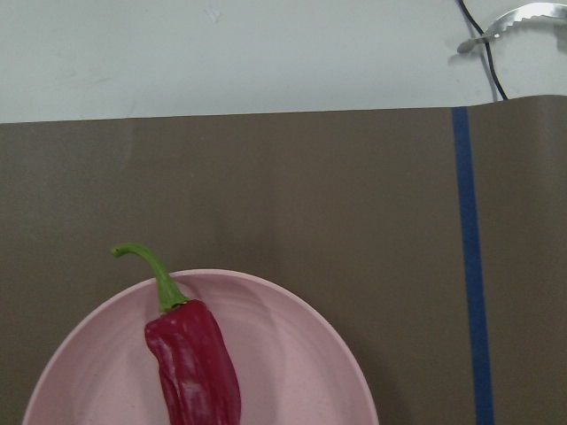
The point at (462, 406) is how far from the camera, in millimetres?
241 mm.
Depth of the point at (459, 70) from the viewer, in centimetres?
40.2 cm.
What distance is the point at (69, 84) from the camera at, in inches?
17.3 in.
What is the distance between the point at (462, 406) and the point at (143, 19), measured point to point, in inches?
18.4 in.
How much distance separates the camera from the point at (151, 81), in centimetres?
43.0 cm.
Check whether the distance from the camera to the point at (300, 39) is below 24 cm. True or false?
False.
